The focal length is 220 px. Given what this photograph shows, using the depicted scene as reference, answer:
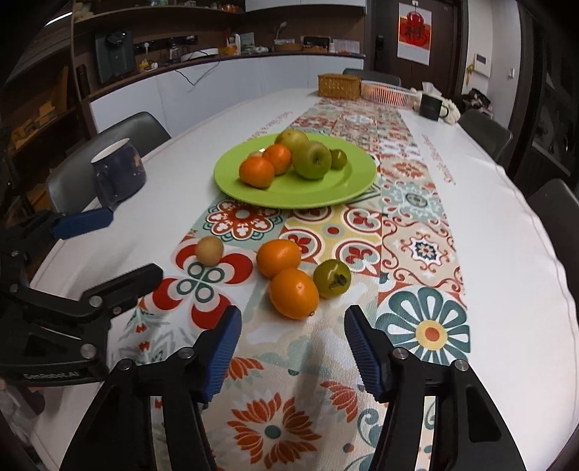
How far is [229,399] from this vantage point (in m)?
0.119

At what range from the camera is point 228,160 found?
0.297 metres

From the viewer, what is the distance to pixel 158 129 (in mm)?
461

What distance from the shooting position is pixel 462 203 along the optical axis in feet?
0.852

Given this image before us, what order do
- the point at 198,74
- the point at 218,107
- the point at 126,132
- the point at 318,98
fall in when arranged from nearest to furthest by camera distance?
1. the point at 126,132
2. the point at 318,98
3. the point at 198,74
4. the point at 218,107

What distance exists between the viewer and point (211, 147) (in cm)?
39.0

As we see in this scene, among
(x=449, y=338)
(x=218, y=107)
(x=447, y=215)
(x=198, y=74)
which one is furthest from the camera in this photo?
(x=218, y=107)

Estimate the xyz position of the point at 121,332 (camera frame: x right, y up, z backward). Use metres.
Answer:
(-0.153, -0.074, -0.145)

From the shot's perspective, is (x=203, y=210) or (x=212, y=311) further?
(x=203, y=210)

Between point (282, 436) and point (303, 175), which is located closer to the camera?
point (282, 436)

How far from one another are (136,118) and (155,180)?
0.308 m

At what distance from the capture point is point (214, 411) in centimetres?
11.3

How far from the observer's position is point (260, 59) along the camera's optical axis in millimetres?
1401

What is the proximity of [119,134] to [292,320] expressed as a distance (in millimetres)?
590

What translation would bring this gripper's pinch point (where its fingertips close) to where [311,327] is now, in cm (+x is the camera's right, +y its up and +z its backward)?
(1.2, -2.0, -2.6)

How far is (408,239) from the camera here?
21.1 centimetres

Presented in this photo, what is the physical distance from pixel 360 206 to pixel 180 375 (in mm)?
237

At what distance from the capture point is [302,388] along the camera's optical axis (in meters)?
0.126

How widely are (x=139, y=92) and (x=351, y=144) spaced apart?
1026 mm

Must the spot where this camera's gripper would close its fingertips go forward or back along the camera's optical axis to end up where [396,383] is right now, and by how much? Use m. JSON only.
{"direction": "back", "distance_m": 0.069}

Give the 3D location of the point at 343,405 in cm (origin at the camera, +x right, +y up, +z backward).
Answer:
(3.3, -10.0, -11.6)

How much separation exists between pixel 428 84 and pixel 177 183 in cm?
105.4

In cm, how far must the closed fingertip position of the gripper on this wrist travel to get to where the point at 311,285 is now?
2.5

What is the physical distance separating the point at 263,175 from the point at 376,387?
0.229 metres

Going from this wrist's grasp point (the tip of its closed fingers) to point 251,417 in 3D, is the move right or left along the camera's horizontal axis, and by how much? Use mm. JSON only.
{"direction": "left", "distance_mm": 28}

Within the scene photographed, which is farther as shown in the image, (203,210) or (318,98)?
(318,98)

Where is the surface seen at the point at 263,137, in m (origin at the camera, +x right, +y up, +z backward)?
(-0.050, 0.191, -0.346)
